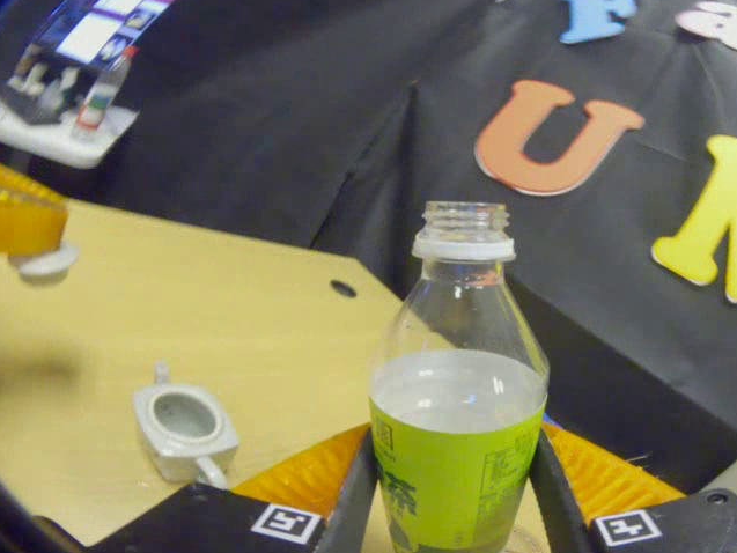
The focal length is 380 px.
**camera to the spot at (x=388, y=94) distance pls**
About 37.5 inches from the camera.

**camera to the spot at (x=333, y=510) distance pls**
About 3.1 inches from the camera.

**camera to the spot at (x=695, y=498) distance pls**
About 1.8 inches from the camera.

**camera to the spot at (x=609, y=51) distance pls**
About 23.2 inches from the camera.

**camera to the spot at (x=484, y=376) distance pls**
About 3.8 inches from the camera.

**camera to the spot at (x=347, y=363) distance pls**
About 19.0 inches from the camera.

